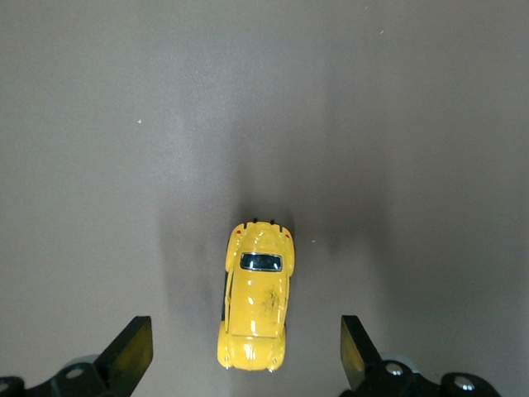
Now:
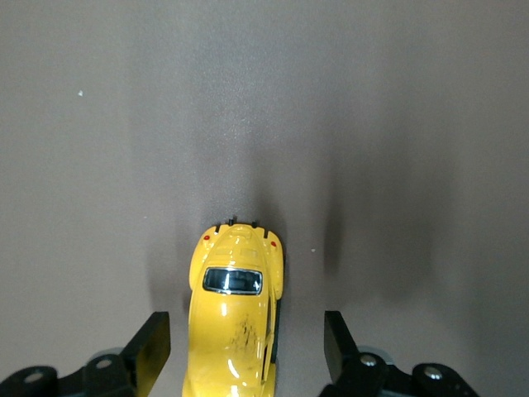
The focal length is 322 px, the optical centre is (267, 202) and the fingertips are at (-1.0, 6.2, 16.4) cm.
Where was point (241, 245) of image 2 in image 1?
[265, 236]
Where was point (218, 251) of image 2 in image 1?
[249, 241]
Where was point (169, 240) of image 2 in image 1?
[206, 234]
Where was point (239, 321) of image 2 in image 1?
[268, 289]
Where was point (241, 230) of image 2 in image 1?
[263, 226]
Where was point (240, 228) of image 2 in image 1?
[263, 225]
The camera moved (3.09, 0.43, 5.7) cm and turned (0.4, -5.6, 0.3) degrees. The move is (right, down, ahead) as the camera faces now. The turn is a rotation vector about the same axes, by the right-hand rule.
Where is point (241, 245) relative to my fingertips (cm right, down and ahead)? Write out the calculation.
Match in image 1: (265, 236)
Lens distortion: small
With the camera's turn undone = (265, 236) rotated by (-0.4, 5.6, -0.3) degrees = (297, 238)
Shift in x = 297 - 241 = 56 px
Pixels from centre = 297 - 267 = 30 px
Depth = (focal length × move right - pixels from centre × move ahead) / shift = (322 × 3.09 - 30 × 5.7) / 56 = (994.98 - 171) / 56 = 823.98 / 56 = 14.7 cm
Right of the camera = (x - centre x) × depth / focal length = (241 - 267) × 14.7 / 322 = -1.2 cm
Down from the camera = (y - centre y) × depth / focal length = (245 - 202) × 14.7 / 322 = 2.0 cm
Offset = (right, down, depth) - fingertips = (-1.2, 2.0, 14.7) - (-1.0, 6.2, 16.4) = (-0.2, -4.2, -1.7) cm
If I closed now, would that point be between the fingertips? no
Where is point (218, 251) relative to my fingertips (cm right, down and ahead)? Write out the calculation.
Match in image 1: (249, 241)
Lens distortion: small
With the camera's turn undone = (249, 241) rotated by (-0.4, 5.6, -0.3) degrees = (281, 243)
Shift in x = 281 - 218 = 63 px
Pixels from centre = 281 - 267 = 14 px
Depth = (focal length × move right - pixels from centre × move ahead) / shift = (322 × 3.09 - 14 × 5.7) / 63 = (994.98 - 79.8) / 63 = 915.18 / 63 = 14.5 cm
Right of the camera = (x - centre x) × depth / focal length = (218 - 267) × 14.5 / 322 = -2.2 cm
Down from the camera = (y - centre y) × depth / focal length = (251 - 202) × 14.5 / 322 = 2.2 cm
Offset = (right, down, depth) - fingertips = (-2.2, 2.2, 14.5) - (-1.0, 6.2, 16.4) = (-1.2, -4.0, -1.9) cm
If I closed now, would that point be between the fingertips? no
